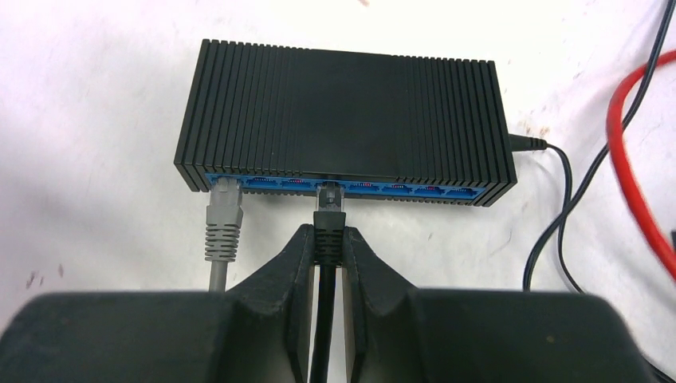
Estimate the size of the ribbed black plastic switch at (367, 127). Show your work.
Actual span ≈ 15.1 cm
Opposite edges: (184, 114), (522, 139)
Span in pixels = √((522 − 184)² + (139 − 114)²) = 339 px
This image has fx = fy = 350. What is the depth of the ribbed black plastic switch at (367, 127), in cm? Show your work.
Distance from the camera = focal length × actual span / span in pixels = 350 × 15.1 / 339 = 15.6 cm
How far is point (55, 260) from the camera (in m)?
0.19
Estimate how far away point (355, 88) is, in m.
0.15
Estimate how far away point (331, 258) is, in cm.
13.6
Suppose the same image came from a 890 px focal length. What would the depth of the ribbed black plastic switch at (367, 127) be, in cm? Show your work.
Distance from the camera = focal length × actual span / span in pixels = 890 × 15.1 / 339 = 39.6 cm
